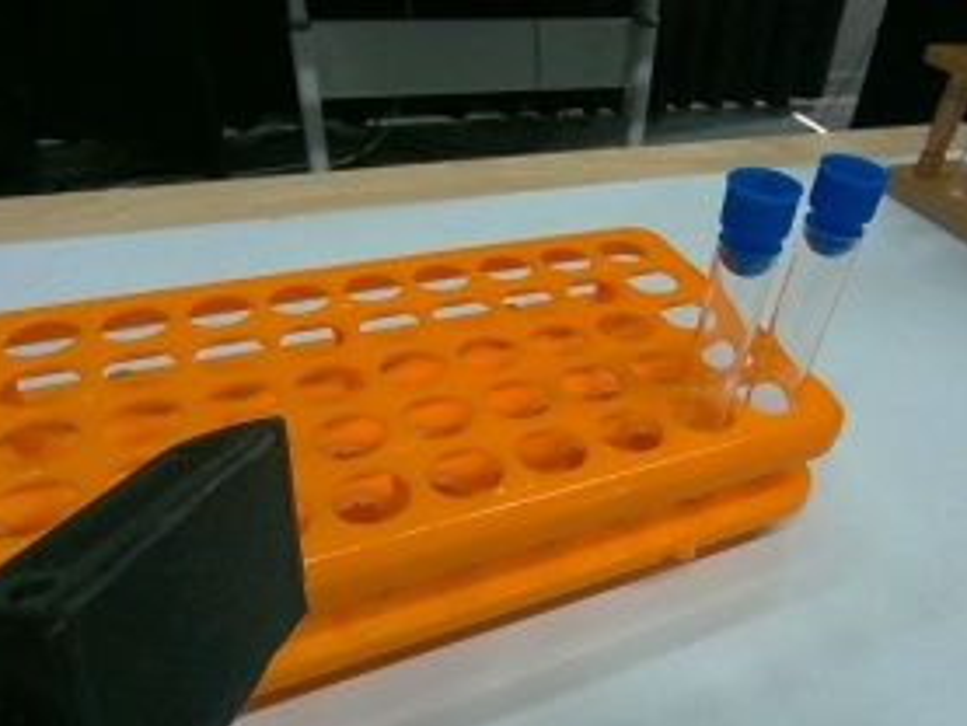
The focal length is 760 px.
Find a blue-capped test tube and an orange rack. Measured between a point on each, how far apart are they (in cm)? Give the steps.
Blue-capped test tube: at (762, 193), depth ≈ 15.7 cm
Orange rack: at (466, 375), depth ≈ 20.9 cm
Difference across the image ≈ 7.9 cm
Depth difference = 20.9 − 15.7 = 5.2 cm
Distance = √(difference across the image² + depth difference²) = √(7.9² + 5.2²) = 9.5 cm
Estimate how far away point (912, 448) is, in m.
0.281
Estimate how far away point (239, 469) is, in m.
0.073
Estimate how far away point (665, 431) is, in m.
0.200
